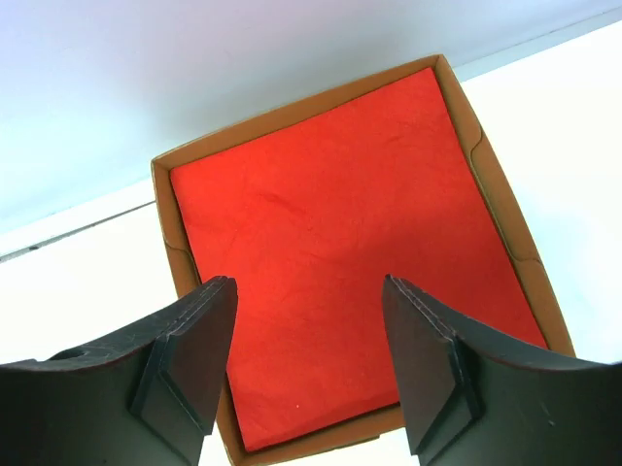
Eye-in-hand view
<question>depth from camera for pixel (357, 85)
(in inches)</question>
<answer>10.3</answer>
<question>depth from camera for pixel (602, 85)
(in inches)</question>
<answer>11.6</answer>
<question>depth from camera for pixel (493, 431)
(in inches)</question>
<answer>2.5</answer>
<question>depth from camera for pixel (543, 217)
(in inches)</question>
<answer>11.2</answer>
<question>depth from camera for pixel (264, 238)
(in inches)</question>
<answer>10.7</answer>
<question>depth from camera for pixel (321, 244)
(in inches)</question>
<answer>10.5</answer>
